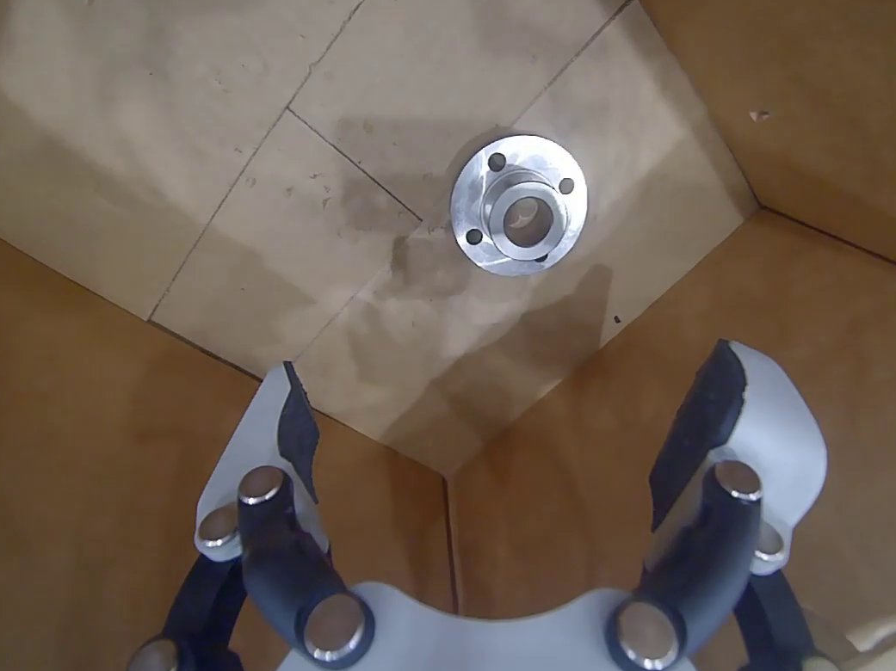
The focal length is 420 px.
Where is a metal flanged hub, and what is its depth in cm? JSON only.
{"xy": [521, 194], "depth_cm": 15.8}
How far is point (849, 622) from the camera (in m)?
0.097
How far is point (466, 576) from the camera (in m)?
0.205
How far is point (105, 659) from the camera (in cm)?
9.6
